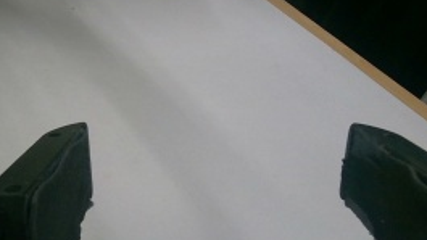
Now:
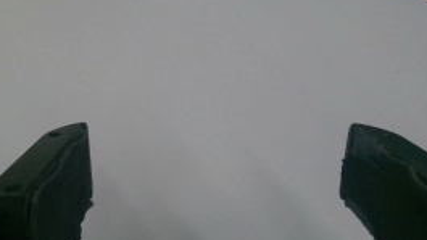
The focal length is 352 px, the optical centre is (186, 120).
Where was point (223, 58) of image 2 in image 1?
[226, 164]
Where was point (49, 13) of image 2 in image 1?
[80, 116]
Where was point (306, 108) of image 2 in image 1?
[295, 215]
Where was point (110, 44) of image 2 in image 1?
[132, 148]
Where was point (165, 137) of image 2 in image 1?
out of view
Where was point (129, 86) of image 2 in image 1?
[148, 192]
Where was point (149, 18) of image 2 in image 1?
[164, 121]
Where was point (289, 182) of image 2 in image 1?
out of view
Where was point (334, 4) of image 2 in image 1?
[321, 106]
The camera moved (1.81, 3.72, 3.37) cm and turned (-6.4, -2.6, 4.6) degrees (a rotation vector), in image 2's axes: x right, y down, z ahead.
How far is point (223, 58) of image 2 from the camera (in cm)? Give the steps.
Same point in image 1: (226, 164)
Lens distortion: small
Corrected for the turn = (226, 164) rotated by (6.4, 2.6, -4.6) degrees = (244, 121)
Shift in y = 121 - 58 = 63 px
Pixels from centre = 121 - 120 = 1 px
Depth = (focal length · move down - pixels from centre · move ahead) / shift = (352 · 3.72 - 1 · 3.37) / 63 = (1309.44 - 3.37) / 63 = 1306.07 / 63 = 20.7 cm
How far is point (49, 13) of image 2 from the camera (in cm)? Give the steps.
Same point in image 1: (80, 116)
Lens distortion: small
Corrected for the turn = (80, 116) rotated by (6.4, 2.6, -4.6) degrees = (95, 85)
Shift in y = 85 - 13 = 72 px
Pixels from centre = 85 - 120 = -35 px
Depth = (focal length · move down - pixels from centre · move ahead) / shift = (352 · 3.72 - (-35) · 3.37) / 72 = (1309.44 - (-117.95)) / 72 = 1427.39 / 72 = 19.8 cm
